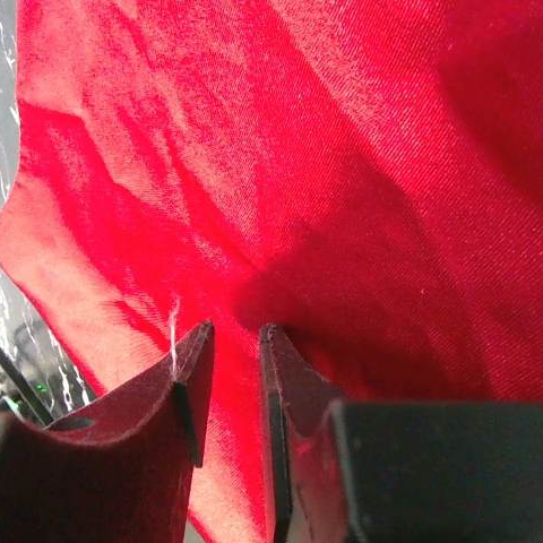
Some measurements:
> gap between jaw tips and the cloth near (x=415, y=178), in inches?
2.9
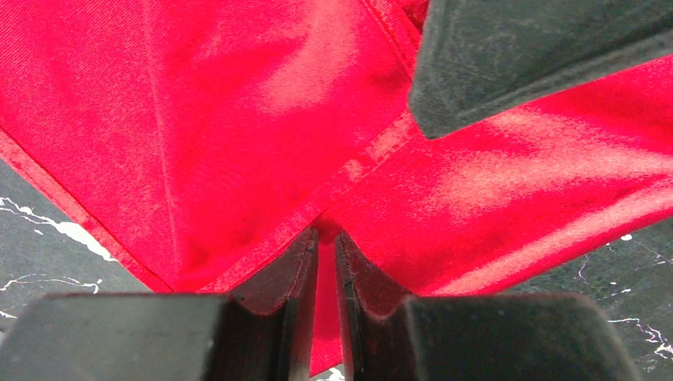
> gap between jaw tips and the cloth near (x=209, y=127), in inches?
2.5
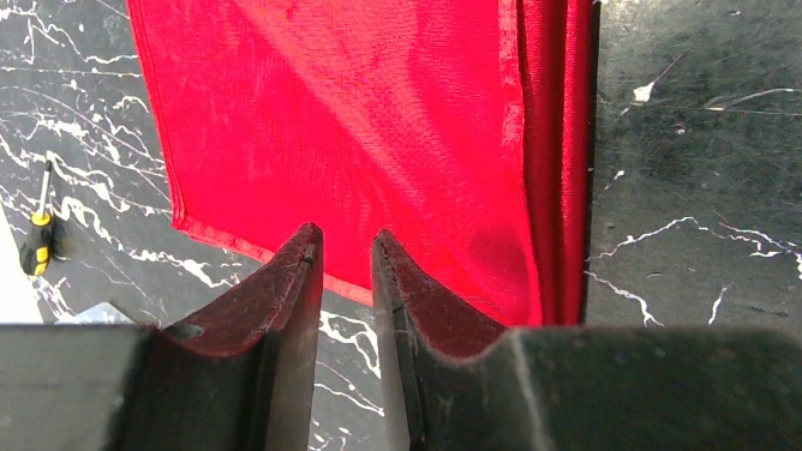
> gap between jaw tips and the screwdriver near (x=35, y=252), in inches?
17.5
